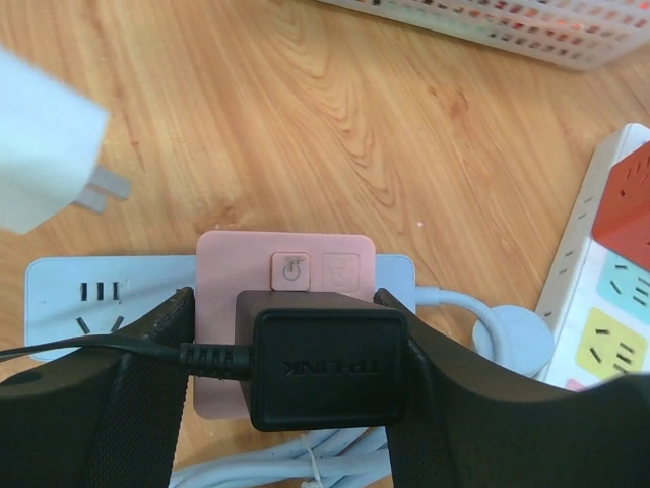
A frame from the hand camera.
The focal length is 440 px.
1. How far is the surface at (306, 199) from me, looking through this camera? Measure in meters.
0.257 m
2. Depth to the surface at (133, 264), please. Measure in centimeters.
19.2 cm
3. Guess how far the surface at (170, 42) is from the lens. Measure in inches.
10.9 in
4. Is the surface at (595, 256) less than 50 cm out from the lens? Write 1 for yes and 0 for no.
1
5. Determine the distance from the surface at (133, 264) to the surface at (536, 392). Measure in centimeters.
17.4 cm
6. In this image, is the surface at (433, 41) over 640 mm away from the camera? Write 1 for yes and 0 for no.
0
